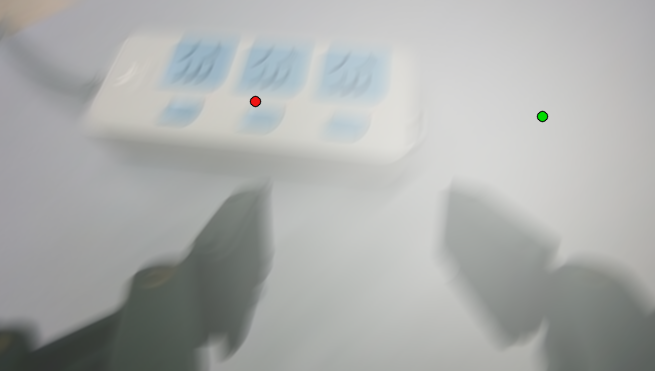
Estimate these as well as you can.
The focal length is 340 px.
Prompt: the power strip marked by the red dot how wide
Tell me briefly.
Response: About 0.073 m across.

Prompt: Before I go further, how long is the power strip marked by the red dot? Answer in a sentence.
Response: It measures roughly 0.179 m.

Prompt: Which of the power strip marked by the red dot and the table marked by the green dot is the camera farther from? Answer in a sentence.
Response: The table is farther.

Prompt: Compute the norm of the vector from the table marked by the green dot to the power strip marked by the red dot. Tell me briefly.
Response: Roughly 0.168 m.

